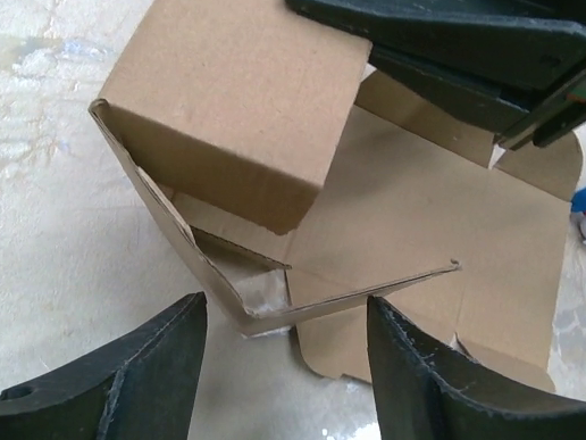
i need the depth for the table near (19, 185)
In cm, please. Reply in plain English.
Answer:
I'd say 18.9 cm.
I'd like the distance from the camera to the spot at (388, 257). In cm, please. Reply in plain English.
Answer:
Estimated at 23.5 cm.
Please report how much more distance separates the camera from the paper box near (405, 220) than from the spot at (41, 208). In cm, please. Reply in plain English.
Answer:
6.1 cm more distance.
